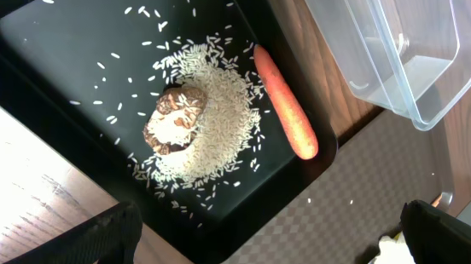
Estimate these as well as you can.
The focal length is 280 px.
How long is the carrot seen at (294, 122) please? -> 0.130 meters
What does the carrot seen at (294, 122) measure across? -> 0.022 meters
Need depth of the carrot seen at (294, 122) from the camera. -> 0.288 meters
